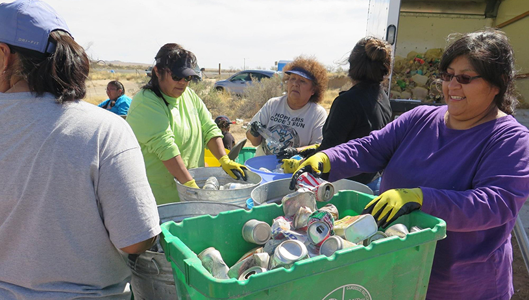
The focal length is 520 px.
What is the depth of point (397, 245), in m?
1.204
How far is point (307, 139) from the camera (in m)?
2.744
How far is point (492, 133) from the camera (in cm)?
145.1
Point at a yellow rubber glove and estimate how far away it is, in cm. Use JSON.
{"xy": [394, 205], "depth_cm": 134.4}
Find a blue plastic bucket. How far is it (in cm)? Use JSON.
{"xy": [267, 164], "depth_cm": 248.9}
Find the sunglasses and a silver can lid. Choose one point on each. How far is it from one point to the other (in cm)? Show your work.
Sunglasses: at (457, 78), depth ≈ 151.2 cm
Silver can lid: at (291, 251), depth ≈ 116.9 cm
Difference in the image plane ≈ 66.8 cm
Depth difference = 151.2 - 116.9 = 34.3 cm
Straight-line distance = sqrt(difference in the image plane^2 + depth difference^2) = sqrt(66.8^2 + 34.3^2) = 75.1 cm
